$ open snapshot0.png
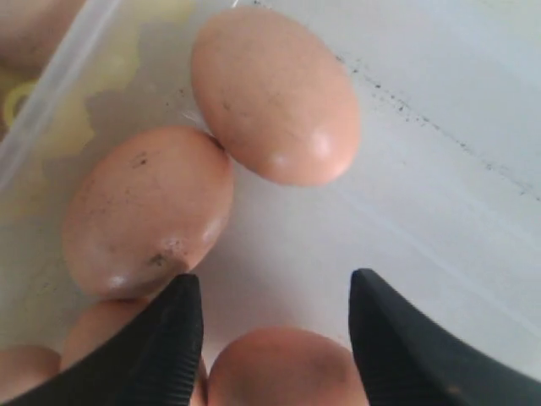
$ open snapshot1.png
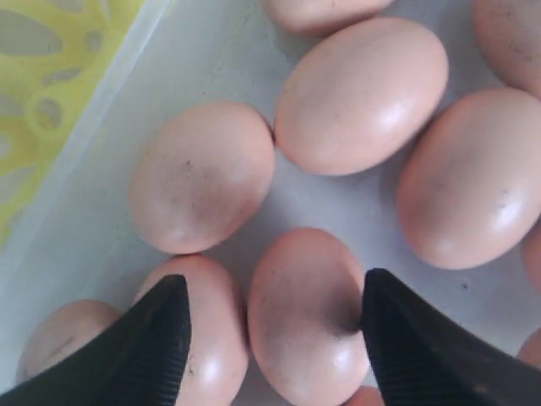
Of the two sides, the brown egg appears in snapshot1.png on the right.
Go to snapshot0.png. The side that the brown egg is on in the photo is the left.
